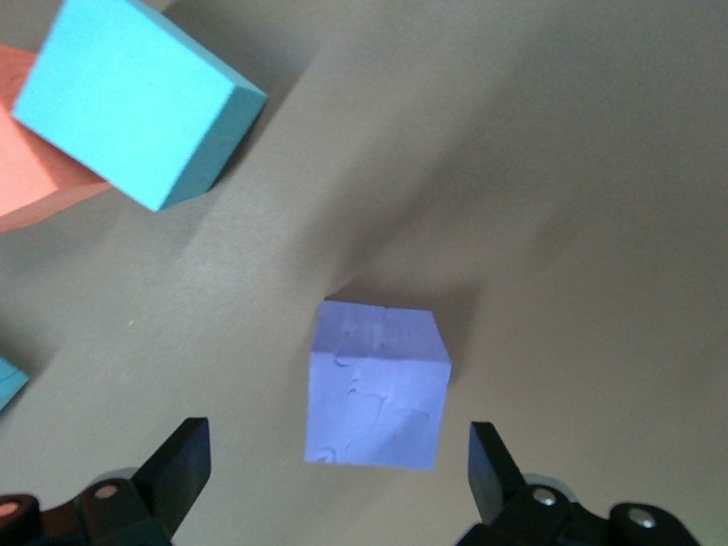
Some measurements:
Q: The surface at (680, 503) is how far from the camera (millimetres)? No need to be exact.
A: 292
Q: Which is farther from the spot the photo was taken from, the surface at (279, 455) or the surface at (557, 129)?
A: surface at (279, 455)
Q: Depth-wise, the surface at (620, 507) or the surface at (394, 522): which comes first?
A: surface at (620, 507)
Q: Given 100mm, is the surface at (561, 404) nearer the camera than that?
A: no
